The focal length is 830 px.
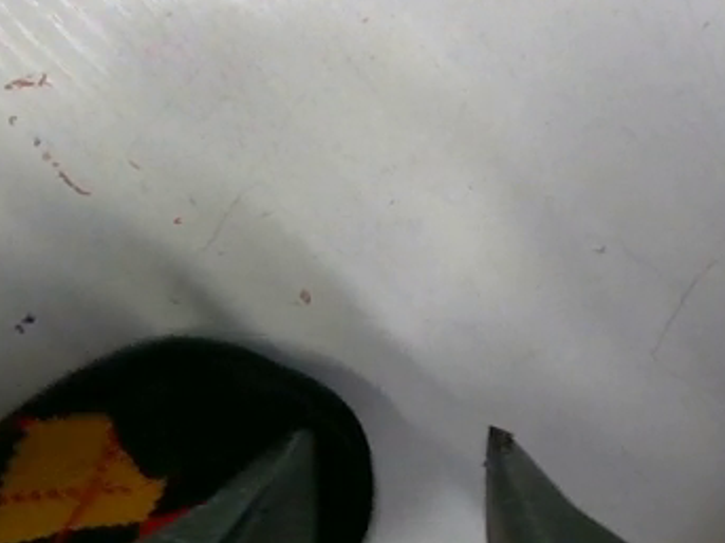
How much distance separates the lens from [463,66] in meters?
0.138

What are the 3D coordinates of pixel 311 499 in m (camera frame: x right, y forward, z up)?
(-0.009, 0.143, -0.040)

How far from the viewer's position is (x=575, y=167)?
14.1 cm

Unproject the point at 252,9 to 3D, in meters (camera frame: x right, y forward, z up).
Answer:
(-0.018, 0.142, 0.043)

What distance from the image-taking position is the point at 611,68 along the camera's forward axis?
5.24 inches

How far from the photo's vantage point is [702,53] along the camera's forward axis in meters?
0.129

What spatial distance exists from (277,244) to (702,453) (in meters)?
0.093

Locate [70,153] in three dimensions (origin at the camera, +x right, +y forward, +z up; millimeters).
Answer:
(-54, 161, 22)

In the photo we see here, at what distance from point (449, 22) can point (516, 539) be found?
83 millimetres

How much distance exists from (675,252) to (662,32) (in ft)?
0.122

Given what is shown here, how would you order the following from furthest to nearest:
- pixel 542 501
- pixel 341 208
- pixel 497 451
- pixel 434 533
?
pixel 434 533 > pixel 341 208 > pixel 497 451 > pixel 542 501

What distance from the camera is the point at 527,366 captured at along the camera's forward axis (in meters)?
0.159

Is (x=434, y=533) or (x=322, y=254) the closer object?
(x=322, y=254)

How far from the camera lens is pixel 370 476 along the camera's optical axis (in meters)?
0.177

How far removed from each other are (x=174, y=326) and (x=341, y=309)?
3.6cm

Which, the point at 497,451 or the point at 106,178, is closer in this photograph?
the point at 497,451

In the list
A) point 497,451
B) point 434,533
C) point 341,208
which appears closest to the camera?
point 497,451

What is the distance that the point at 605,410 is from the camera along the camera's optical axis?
0.522 ft

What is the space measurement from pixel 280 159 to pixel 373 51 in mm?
26

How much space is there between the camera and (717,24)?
0.127 meters

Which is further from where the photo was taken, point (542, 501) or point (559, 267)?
point (559, 267)

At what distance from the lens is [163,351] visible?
0.175 m

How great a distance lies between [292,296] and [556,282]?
0.167 ft
